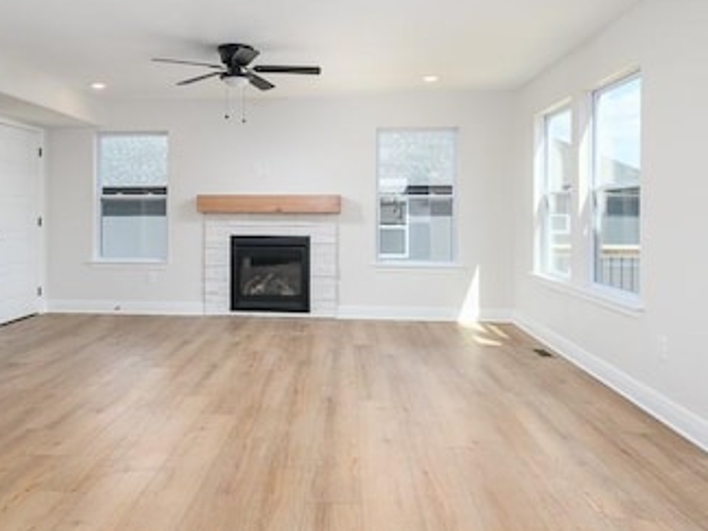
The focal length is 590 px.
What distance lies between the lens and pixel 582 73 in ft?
15.4

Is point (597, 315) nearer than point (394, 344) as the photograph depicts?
Yes

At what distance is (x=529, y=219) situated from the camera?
612 cm

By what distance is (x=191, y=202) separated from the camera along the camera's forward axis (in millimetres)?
6630

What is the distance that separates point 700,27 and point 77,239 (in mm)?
6132

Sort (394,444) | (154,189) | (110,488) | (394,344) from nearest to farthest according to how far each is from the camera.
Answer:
1. (110,488)
2. (394,444)
3. (394,344)
4. (154,189)

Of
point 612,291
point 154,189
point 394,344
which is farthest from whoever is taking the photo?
point 154,189

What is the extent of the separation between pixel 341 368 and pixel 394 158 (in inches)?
116

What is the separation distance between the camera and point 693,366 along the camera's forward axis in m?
3.37

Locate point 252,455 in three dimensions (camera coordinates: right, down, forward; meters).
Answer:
(-0.50, 0.91, 2.88)

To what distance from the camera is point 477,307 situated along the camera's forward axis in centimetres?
676

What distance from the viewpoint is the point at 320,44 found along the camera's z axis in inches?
176

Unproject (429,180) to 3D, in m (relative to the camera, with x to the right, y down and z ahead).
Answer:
(0.80, -0.97, 6.71)

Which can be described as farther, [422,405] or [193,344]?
[193,344]

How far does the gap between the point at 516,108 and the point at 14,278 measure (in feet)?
18.7

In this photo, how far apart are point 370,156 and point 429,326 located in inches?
77.2

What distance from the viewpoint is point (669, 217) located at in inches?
140

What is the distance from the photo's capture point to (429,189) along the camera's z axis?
671cm

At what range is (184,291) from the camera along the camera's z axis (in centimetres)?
669

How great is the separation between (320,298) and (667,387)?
3.74 meters

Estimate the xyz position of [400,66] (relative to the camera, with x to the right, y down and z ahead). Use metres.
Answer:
(0.39, -1.77, 5.23)

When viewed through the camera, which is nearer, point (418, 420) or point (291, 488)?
point (291, 488)

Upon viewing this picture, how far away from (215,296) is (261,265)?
63 cm
